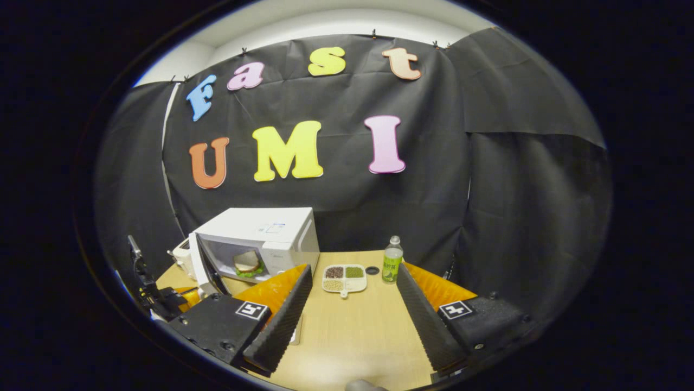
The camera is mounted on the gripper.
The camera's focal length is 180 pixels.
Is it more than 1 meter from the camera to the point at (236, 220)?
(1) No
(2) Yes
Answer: 1
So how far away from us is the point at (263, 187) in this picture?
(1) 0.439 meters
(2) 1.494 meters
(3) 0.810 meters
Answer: 3
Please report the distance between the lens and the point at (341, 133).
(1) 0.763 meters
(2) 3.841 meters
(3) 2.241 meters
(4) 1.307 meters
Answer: 1
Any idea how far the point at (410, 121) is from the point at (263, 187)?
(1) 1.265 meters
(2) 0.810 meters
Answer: 2
